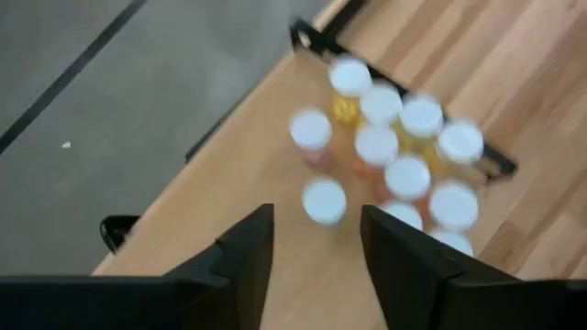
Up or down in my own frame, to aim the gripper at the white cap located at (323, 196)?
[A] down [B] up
[A] down
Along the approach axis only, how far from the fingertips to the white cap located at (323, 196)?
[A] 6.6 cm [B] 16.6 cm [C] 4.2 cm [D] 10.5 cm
[A] 6.6 cm
